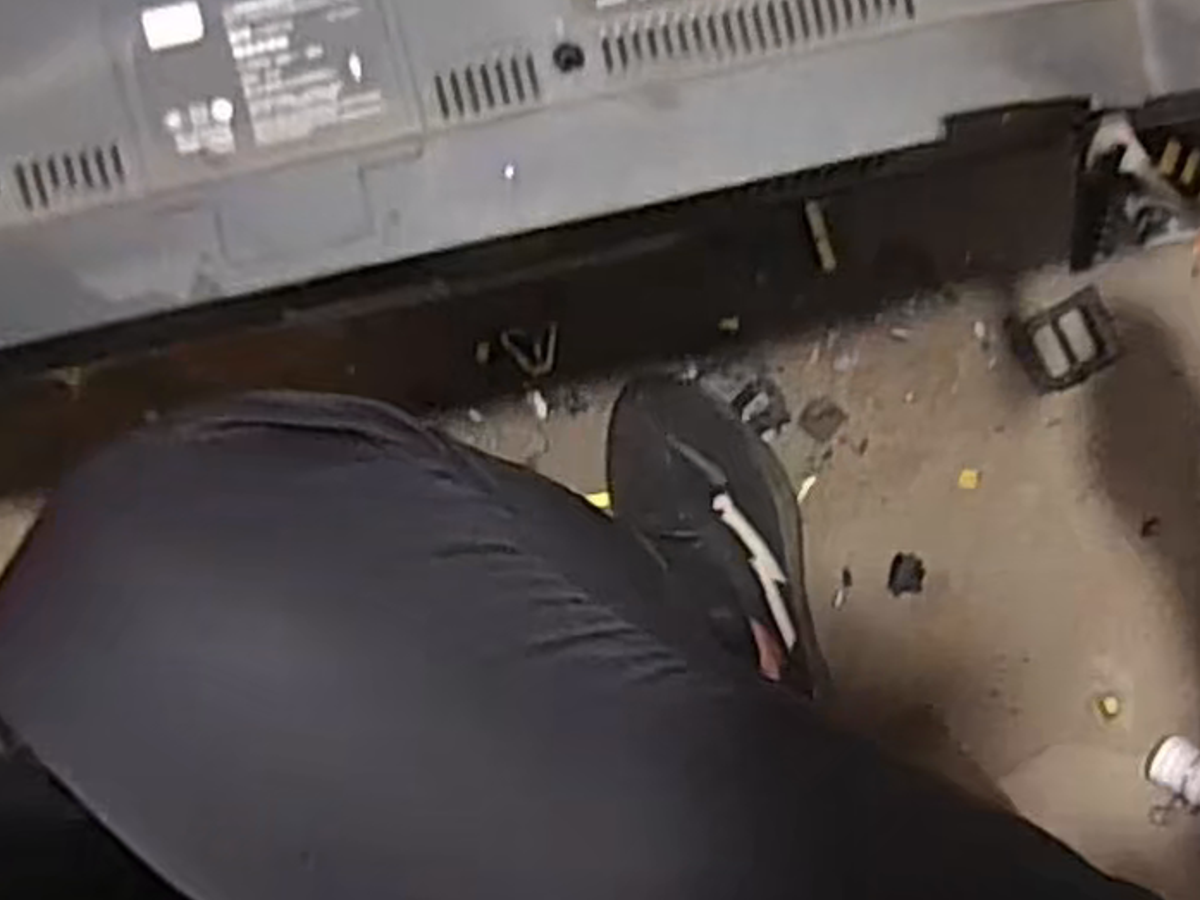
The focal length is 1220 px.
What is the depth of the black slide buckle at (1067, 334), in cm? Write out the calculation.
Opposite edges: (1014, 358), (1111, 321)
Actual size ≈ 6.7 cm
Apparent size = √((1111 - 1014)² + (358 - 321)²) = 104 px
Depth = focal length · actual size / apparent size = 1220 · 6.7 / 104 = 78.6 cm
